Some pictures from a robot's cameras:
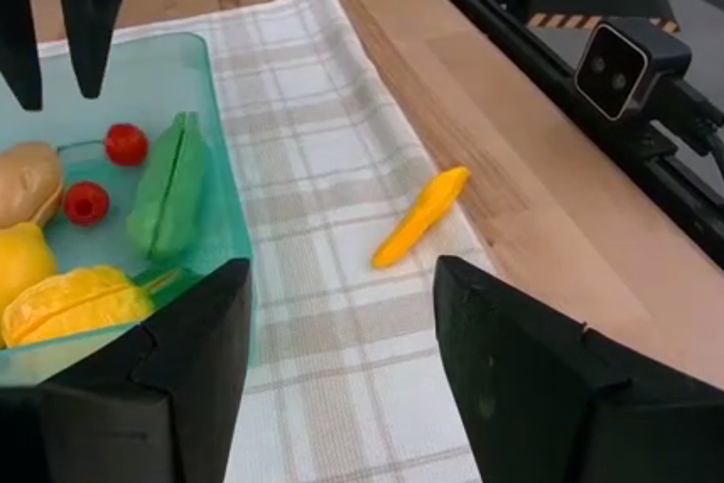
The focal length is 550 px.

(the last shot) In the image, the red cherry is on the left.
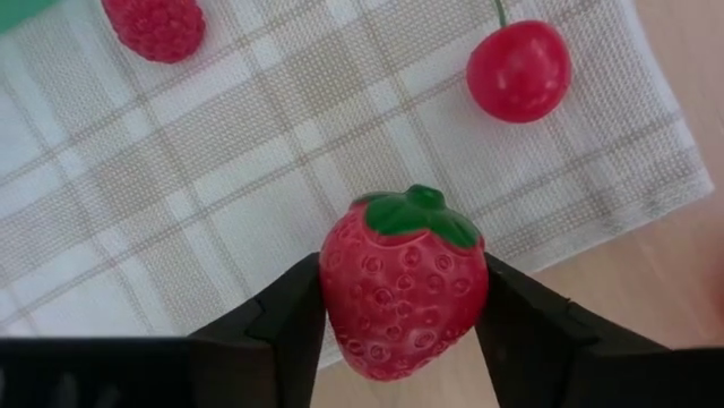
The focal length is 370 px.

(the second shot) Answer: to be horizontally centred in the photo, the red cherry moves left.
